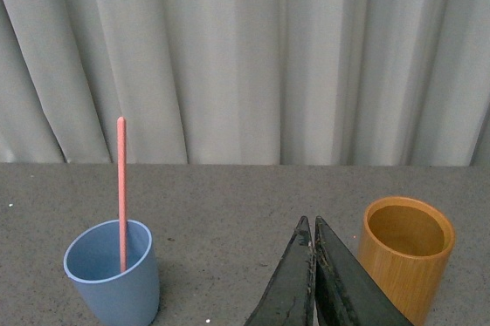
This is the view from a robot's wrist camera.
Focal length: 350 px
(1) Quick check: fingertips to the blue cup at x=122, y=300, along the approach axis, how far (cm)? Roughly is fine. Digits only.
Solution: 13
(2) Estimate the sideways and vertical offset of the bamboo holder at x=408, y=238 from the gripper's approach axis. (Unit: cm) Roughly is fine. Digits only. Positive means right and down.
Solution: (13, 20)
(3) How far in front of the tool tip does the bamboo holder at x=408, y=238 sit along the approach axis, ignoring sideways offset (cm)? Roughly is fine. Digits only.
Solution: 19
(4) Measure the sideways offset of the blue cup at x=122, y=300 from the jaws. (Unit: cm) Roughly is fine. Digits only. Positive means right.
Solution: -15
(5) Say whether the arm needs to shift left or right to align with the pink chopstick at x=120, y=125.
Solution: left
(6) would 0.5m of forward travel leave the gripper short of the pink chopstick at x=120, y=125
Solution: No
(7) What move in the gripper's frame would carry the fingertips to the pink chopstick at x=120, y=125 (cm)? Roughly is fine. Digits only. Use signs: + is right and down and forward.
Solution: (-15, 8, 22)
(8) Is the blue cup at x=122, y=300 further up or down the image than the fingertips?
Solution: Down
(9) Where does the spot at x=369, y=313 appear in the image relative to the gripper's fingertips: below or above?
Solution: Below
